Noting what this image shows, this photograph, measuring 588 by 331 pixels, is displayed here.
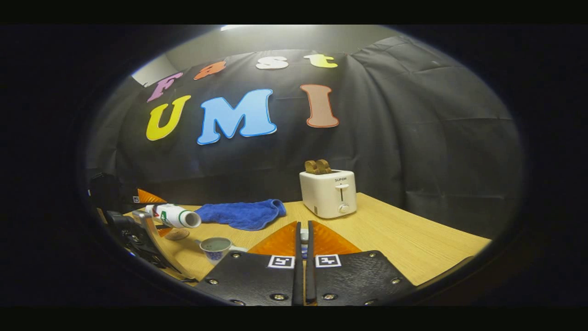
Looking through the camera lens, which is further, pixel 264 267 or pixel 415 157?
pixel 415 157

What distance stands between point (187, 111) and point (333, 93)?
0.706 meters

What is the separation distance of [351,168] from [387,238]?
45.2cm

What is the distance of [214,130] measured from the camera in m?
0.565

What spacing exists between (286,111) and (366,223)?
0.546 metres

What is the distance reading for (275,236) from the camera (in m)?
0.110

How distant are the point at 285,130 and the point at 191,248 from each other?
0.564 meters

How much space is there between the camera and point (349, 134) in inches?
23.93

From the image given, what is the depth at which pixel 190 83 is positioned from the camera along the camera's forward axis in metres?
0.523

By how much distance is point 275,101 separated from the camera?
55.9 cm

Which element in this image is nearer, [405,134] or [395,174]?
[405,134]

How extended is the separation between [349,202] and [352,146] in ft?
1.152

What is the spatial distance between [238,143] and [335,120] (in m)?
0.428

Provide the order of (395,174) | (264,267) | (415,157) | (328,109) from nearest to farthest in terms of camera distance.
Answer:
(264,267) → (415,157) → (395,174) → (328,109)

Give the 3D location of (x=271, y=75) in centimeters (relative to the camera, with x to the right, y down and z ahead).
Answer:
(-9.0, -55.7, 54.8)

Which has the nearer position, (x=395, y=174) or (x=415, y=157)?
(x=415, y=157)

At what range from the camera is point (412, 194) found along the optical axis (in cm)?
45.4

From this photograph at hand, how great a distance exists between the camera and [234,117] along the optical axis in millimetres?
558

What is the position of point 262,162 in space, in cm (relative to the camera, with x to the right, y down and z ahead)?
(-11.4, -8.1, 60.9)

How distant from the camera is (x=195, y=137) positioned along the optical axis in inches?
22.34

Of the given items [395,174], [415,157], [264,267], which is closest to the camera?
[264,267]

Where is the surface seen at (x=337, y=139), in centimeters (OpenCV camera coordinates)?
(20.0, -20.1, 61.0)

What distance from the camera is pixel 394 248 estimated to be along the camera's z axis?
7.92 inches
